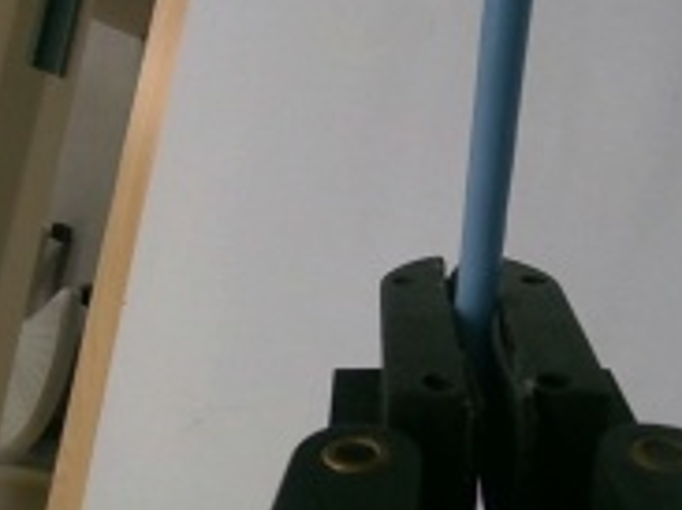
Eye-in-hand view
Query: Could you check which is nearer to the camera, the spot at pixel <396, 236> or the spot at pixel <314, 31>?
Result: the spot at pixel <396, 236>
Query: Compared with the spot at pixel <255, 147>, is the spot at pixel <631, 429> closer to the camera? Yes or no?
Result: yes
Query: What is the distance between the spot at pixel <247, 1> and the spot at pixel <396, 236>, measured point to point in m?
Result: 0.174 meters
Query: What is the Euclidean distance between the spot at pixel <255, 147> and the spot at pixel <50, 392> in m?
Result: 1.569 meters
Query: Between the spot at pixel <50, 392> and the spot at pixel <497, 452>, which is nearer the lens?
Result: the spot at pixel <497, 452>
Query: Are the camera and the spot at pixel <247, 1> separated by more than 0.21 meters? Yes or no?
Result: yes
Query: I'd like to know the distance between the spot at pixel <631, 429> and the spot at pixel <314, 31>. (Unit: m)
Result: 0.289 meters
